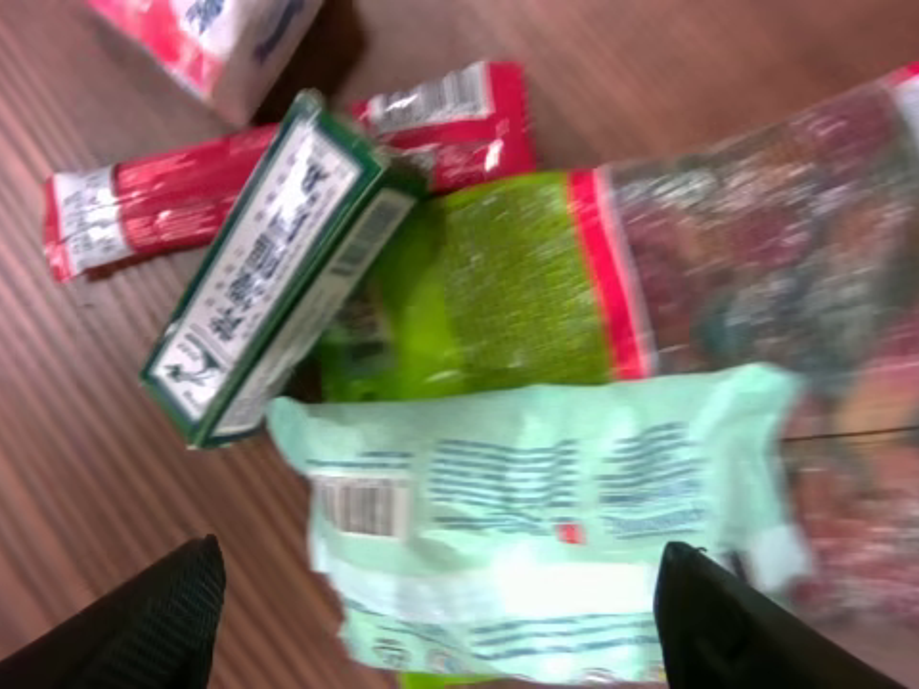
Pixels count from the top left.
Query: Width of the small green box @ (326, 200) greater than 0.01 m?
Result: yes
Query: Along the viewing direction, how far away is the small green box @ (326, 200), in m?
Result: 0.147 m
